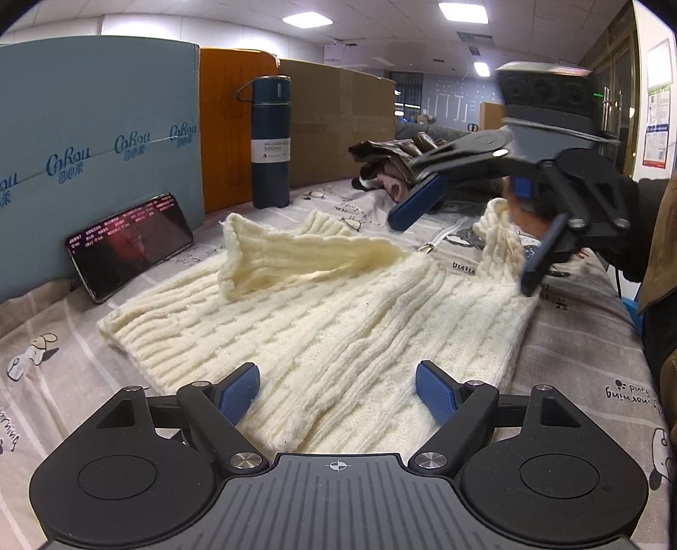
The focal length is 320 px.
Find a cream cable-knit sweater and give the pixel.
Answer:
(339, 330)

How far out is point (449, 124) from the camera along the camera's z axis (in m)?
5.281

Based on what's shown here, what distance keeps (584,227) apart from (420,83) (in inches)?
265.52

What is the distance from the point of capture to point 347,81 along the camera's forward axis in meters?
0.598

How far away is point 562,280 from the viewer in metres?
0.297

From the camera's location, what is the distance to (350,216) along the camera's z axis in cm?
40.8

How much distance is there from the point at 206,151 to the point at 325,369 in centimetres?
41.5

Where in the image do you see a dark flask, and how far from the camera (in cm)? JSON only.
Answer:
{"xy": [270, 140], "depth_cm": 44.4}

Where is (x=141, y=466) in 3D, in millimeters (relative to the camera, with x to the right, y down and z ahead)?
(-42, 36, 49)

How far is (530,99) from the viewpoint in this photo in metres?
0.179

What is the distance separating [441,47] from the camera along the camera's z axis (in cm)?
403.0

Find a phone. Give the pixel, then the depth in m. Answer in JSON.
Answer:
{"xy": [130, 246], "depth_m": 0.281}

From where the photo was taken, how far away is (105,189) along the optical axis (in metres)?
0.251

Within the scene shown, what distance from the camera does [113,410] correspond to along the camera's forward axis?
0.071 m

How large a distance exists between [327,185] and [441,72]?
631.7 cm

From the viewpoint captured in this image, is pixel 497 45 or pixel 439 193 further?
pixel 497 45

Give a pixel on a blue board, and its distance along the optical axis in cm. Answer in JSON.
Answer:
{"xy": [97, 140], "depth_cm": 22.1}

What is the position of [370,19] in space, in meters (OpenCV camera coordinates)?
(0.442, -3.942, 3.311)

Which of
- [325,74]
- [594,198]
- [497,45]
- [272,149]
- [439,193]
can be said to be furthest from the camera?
[497,45]

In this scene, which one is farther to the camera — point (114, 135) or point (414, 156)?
point (414, 156)

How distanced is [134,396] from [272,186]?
45.2cm
